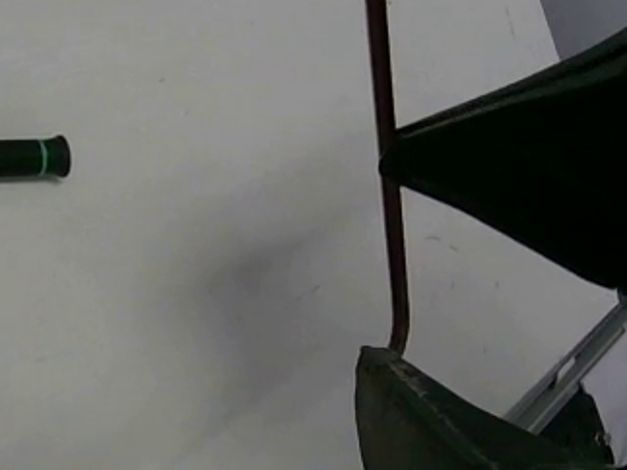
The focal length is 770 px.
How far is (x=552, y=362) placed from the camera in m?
0.621

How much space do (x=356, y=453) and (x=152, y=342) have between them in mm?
157

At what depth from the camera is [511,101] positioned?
0.237m

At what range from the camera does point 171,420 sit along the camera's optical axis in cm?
37.4

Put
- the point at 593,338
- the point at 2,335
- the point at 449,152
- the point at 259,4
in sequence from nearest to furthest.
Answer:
the point at 449,152
the point at 2,335
the point at 259,4
the point at 593,338

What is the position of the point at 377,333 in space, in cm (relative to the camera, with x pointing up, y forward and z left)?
(-6.1, 48.5, -3.9)

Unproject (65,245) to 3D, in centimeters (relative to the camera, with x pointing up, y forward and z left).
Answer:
(-0.5, 34.6, 11.6)

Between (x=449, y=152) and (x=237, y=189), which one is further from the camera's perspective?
(x=237, y=189)

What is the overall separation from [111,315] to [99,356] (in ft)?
0.068

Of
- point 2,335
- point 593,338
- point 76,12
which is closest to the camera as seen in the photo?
point 2,335

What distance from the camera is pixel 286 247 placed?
44.3cm

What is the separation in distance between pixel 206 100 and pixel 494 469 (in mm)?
353

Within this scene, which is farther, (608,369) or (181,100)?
(608,369)

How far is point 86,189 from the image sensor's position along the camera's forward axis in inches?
14.13

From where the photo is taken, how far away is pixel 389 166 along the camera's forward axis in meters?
0.259

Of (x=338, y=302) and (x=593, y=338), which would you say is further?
(x=593, y=338)

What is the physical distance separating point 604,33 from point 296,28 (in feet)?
1.132

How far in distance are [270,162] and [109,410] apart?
172 mm

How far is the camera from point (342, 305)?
46.8 centimetres

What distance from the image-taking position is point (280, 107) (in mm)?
454

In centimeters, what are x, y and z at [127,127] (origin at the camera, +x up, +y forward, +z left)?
(5.5, 37.9, 9.4)

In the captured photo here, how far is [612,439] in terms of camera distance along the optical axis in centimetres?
65.2

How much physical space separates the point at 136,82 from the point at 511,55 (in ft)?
1.155
